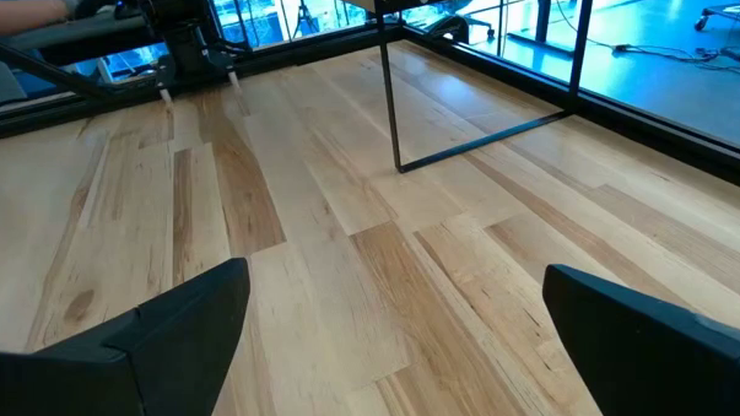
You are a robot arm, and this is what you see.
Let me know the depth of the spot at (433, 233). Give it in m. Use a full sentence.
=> The spot at (433, 233) appears at a camera distance of 0.297 metres.
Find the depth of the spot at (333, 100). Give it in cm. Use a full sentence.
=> The spot at (333, 100) lies at roughly 53.6 centimetres from the camera.
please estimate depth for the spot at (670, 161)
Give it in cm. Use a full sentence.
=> The camera is separated from the spot at (670, 161) by 32.9 centimetres.
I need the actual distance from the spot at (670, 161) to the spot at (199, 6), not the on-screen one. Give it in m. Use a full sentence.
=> In the real scene, the spot at (670, 161) and the spot at (199, 6) are separated by 0.630 metres, point to point.
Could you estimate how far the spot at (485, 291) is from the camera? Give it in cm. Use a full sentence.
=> Looking through the camera, the spot at (485, 291) is about 24.8 centimetres away.
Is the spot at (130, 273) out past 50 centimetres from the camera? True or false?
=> false
